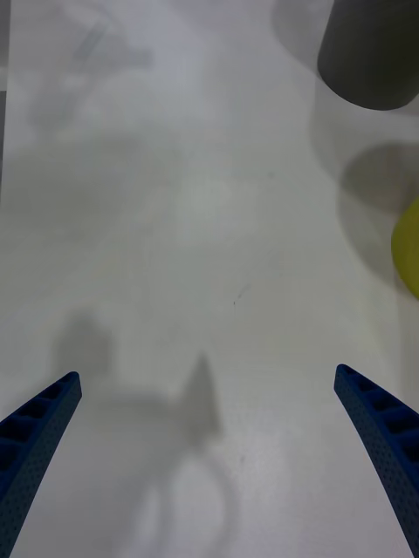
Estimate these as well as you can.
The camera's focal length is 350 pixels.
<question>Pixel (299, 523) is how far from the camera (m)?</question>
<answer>0.28 m</answer>
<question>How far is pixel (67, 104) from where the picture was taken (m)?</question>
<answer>0.41 m</answer>
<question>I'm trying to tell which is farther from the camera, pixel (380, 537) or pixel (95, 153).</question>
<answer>pixel (95, 153)</answer>
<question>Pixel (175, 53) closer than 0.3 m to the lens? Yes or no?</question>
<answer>no</answer>
